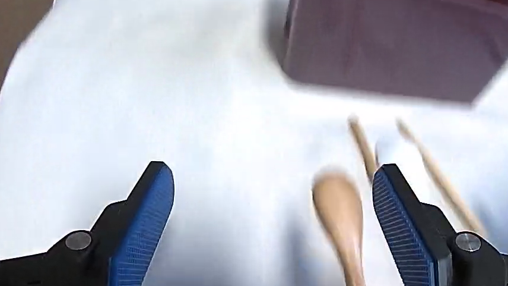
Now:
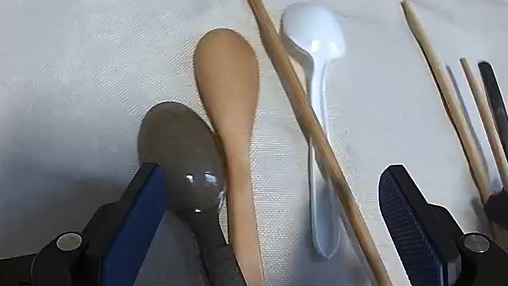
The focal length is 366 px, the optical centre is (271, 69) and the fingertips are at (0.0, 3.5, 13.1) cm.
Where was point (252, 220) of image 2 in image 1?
out of view
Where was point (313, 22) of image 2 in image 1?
[400, 154]
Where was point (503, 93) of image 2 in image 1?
out of view
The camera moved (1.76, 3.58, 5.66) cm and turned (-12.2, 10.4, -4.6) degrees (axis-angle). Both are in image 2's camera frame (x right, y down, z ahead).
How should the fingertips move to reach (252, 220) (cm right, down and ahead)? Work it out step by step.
Match in image 1: out of view, so can't triangulate
Depth by eye ~ 13.0 cm
Right of the camera ~ -0.7 cm
Down from the camera ~ 5.7 cm
Offset = (right, down, depth) - fingertips = (-0.7, 5.7, 13.0) - (0.0, 3.5, 13.1) = (-0.7, 2.2, -0.1) cm
If I closed now, would that point be between the fingertips? no
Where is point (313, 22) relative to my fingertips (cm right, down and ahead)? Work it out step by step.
Match in image 1: (400, 154)
Lens distortion: too large to triangulate
Depth by eye ~ 18.5 cm
Right of the camera = (x - centre x) * depth / focal length = (313 - 271) * 18.5 / 366 = 2.1 cm
Down from the camera = (y - centre y) * depth / focal length = (22 - 69) * 18.5 / 366 = -2.4 cm
Offset = (right, down, depth) - fingertips = (2.1, -2.4, 18.5) - (0.0, 3.5, 13.1) = (2.1, -5.9, 5.4) cm
If I closed now, would that point be between the fingertips? no
